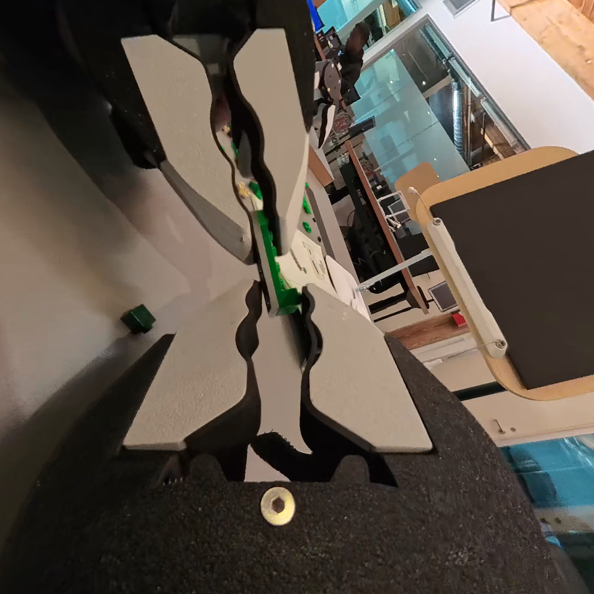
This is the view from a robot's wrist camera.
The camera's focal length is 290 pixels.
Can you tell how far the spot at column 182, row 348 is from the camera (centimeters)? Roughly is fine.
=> About 9 cm
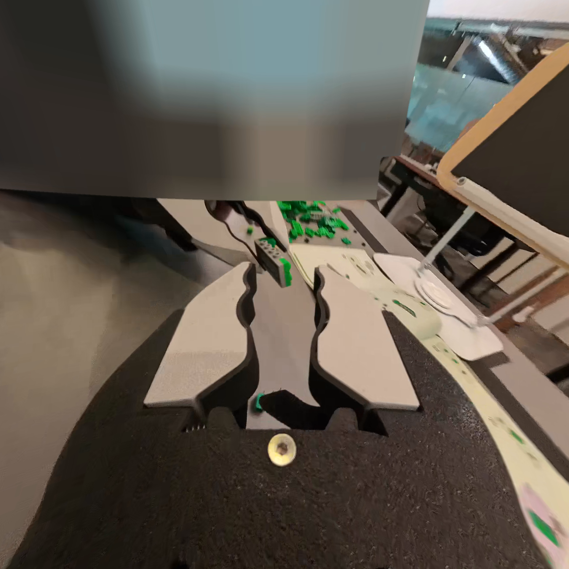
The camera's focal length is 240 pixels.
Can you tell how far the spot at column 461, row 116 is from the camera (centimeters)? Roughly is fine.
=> About 369 cm
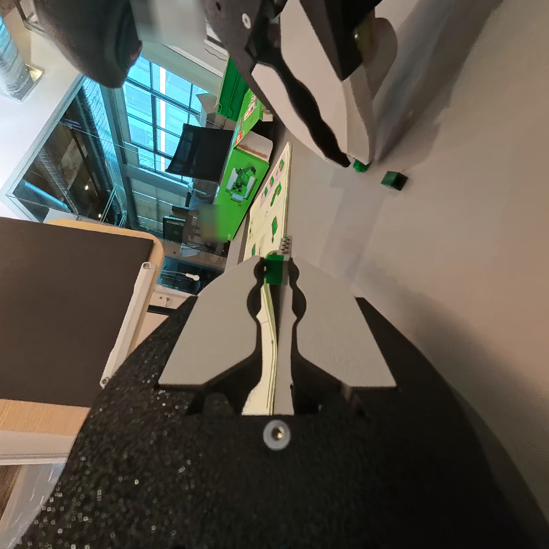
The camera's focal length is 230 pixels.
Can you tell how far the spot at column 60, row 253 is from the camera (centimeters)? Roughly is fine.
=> About 41 cm
